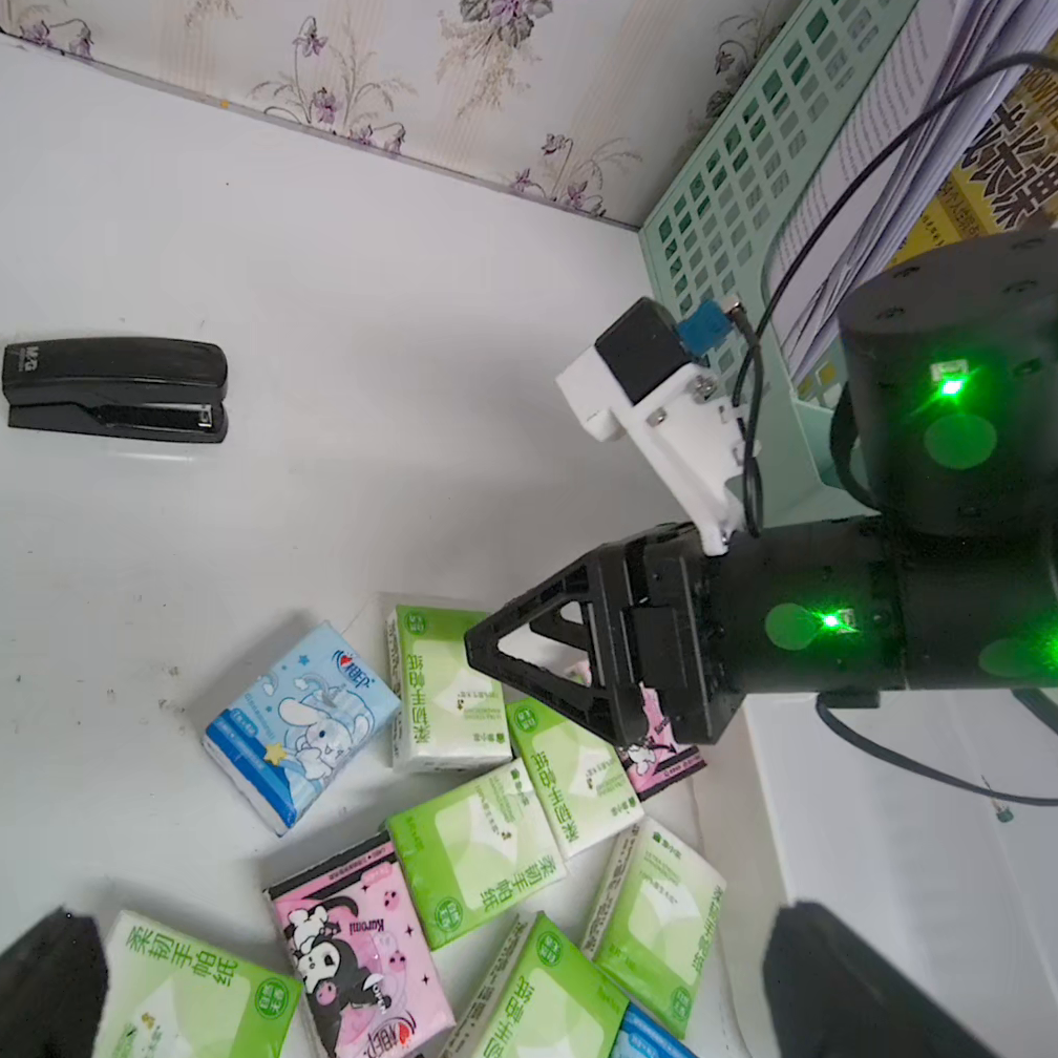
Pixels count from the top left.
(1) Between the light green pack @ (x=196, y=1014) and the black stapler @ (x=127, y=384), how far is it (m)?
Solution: 0.254 metres
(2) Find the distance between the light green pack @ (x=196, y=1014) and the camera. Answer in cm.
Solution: 25.0 centimetres
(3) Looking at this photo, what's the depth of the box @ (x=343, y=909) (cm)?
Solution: 28.3 centimetres
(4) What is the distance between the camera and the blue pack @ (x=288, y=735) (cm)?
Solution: 30.9 centimetres
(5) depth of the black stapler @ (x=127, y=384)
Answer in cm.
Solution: 34.2 centimetres
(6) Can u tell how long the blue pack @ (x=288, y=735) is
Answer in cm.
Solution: 7.5 centimetres
